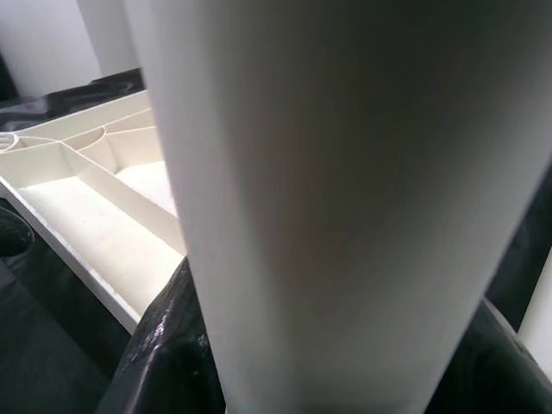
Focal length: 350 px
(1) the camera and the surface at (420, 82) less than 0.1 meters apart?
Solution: yes
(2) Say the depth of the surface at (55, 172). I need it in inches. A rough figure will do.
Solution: The depth is 11 inches.
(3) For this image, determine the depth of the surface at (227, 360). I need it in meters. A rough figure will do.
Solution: Roughly 0.06 meters.
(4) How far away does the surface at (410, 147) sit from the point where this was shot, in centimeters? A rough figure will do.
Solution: Estimated at 5 centimeters.
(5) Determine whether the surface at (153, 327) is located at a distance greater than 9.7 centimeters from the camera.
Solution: no
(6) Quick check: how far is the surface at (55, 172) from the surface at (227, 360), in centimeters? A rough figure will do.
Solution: I get 30 centimeters.
